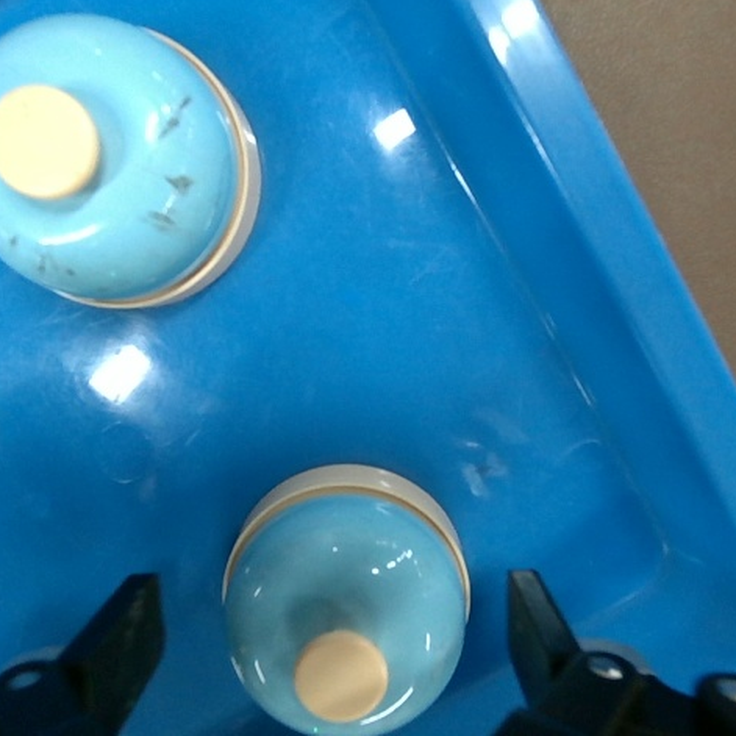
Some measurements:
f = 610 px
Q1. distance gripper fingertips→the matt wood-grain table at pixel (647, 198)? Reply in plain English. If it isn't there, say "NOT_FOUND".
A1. NOT_FOUND

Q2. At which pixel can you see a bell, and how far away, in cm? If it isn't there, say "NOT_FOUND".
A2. (344, 597), 13 cm

